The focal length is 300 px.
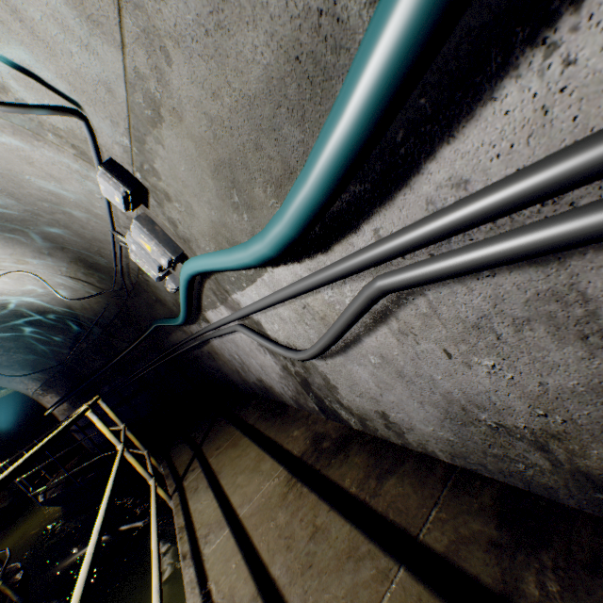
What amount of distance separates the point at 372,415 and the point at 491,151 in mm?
1562

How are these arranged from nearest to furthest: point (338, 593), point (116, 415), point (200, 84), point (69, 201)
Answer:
1. point (200, 84)
2. point (338, 593)
3. point (69, 201)
4. point (116, 415)

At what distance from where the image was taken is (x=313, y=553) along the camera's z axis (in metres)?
1.53

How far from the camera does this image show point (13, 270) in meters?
4.57

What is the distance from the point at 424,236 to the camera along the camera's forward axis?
0.69 meters

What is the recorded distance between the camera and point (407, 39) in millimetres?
441

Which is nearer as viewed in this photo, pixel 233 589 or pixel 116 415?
pixel 233 589

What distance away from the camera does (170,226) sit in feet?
7.14

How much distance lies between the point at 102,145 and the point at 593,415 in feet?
8.18

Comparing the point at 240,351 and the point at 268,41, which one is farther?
the point at 240,351

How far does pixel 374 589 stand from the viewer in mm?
1220

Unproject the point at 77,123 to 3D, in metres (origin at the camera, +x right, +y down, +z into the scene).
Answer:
(-1.26, -1.00, 1.69)

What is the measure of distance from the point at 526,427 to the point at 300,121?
1188mm

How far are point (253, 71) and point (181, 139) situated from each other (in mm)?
609

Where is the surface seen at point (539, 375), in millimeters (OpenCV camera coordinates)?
(657, 204, 833)

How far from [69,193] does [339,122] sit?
2999 millimetres

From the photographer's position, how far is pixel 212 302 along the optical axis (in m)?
2.83

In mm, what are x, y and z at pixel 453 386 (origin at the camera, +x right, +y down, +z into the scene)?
(565, 317, 1120)

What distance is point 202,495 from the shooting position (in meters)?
2.72

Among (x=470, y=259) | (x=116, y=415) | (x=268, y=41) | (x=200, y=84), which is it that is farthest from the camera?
(x=116, y=415)

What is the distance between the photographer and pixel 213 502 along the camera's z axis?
98.3 inches

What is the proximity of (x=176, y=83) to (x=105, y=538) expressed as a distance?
762cm

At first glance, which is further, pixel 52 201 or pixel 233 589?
pixel 52 201
